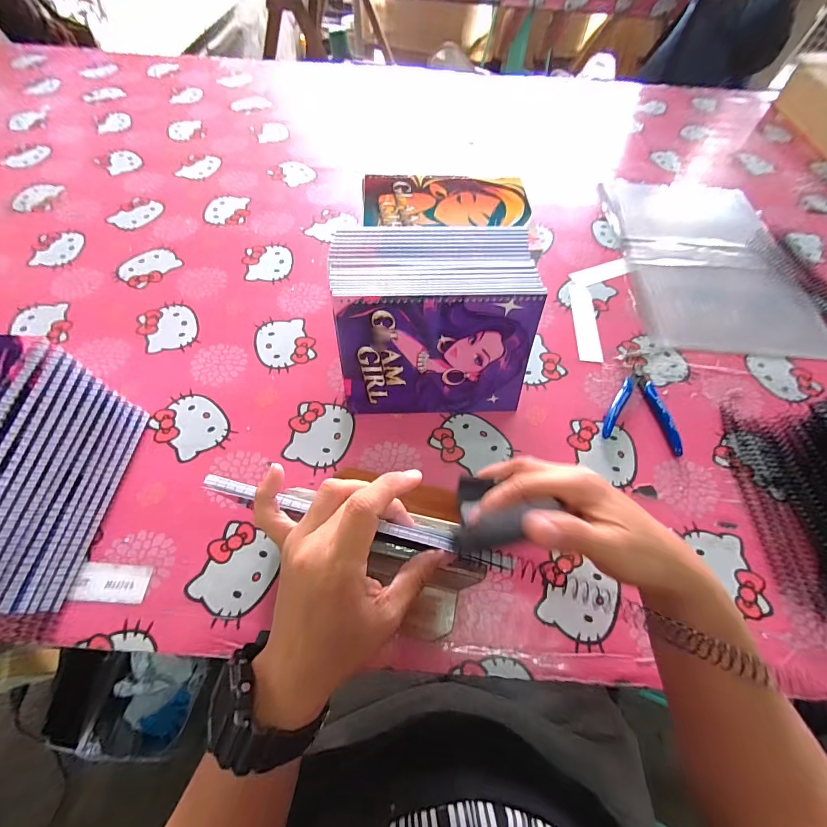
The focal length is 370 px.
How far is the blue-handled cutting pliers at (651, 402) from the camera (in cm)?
44.6
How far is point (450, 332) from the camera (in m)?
0.341
